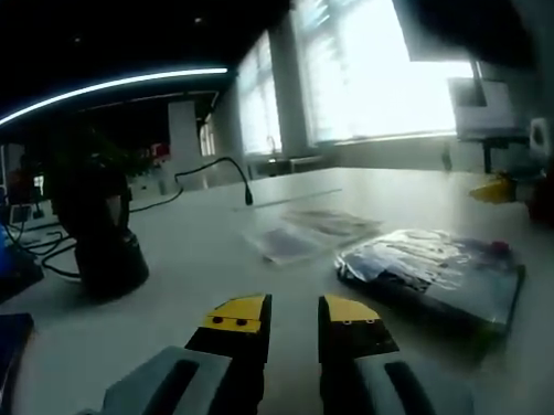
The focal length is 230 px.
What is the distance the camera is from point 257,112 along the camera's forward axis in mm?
3482

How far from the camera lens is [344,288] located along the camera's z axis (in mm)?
192

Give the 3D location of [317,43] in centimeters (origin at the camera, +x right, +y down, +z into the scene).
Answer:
(38.5, -162.1, 188.1)

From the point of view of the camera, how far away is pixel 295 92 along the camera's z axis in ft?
7.966

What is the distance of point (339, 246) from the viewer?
0.948ft

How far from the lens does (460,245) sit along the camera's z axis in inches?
6.97

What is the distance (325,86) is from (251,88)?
6.602ft

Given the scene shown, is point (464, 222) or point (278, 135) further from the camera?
point (278, 135)

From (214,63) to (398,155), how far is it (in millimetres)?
3513

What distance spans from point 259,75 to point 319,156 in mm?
1893

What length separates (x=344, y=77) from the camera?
1.724 metres

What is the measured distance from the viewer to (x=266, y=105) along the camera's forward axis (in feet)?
10.416

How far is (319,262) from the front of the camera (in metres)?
0.257

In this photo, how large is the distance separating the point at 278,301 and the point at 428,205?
1.146 ft

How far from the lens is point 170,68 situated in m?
3.053

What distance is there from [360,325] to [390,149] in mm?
1679

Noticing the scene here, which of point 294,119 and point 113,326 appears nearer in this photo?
point 113,326

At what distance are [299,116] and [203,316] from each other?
2.551 meters

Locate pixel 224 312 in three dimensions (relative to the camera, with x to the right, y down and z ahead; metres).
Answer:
(-0.023, 0.046, 0.093)

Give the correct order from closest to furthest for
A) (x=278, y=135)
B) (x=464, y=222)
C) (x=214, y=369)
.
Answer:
(x=214, y=369) < (x=464, y=222) < (x=278, y=135)

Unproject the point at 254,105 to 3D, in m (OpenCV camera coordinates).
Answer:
(-0.382, -1.662, 3.559)

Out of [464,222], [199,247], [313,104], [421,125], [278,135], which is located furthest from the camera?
[278,135]

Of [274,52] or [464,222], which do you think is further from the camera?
[274,52]
